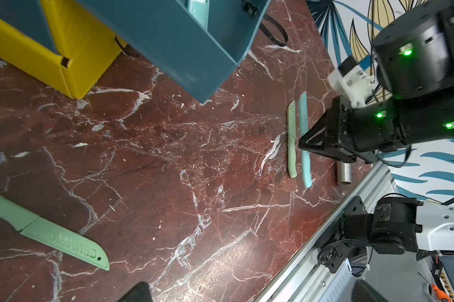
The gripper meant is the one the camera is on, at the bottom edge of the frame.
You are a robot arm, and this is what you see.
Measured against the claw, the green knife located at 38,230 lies left.
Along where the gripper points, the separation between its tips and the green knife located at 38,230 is 10 centimeters.
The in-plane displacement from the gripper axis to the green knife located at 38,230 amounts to 21 centimeters to the left and 5 centimeters down.
